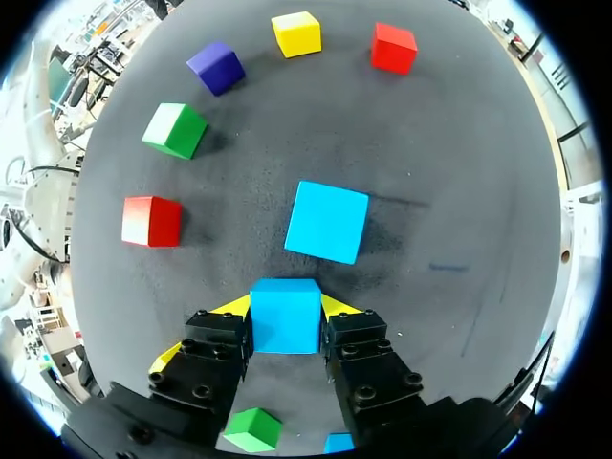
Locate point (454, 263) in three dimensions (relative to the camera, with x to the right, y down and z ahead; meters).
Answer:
(0.104, 0.026, 0.097)

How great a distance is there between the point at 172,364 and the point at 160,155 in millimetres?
147

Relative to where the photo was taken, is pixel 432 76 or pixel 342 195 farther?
pixel 432 76

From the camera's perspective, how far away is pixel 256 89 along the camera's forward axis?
12.3 cm

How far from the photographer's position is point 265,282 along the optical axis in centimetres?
9.5

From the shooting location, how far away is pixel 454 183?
0.100 meters

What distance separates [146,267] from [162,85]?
0.179 m

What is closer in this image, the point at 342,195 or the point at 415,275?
the point at 342,195

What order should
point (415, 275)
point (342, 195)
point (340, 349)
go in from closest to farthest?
1. point (340, 349)
2. point (342, 195)
3. point (415, 275)

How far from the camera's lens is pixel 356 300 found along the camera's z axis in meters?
0.105

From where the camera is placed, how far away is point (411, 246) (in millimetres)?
103

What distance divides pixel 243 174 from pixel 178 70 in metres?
0.157

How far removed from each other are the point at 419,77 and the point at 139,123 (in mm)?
257

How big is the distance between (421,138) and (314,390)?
0.186 metres

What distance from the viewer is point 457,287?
0.096m

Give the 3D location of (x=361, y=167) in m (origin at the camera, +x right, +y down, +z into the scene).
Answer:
(0.040, -0.032, 0.110)

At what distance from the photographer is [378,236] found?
10.6 centimetres

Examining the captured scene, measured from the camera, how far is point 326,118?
11.5cm

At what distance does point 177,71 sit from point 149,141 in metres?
0.115

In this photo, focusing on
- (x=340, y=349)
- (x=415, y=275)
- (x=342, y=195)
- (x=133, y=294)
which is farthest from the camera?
(x=133, y=294)

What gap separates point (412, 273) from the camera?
4.00 inches

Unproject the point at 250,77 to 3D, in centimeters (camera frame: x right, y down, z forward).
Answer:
(-3.3, -11.2, 12.5)

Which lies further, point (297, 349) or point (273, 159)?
point (273, 159)
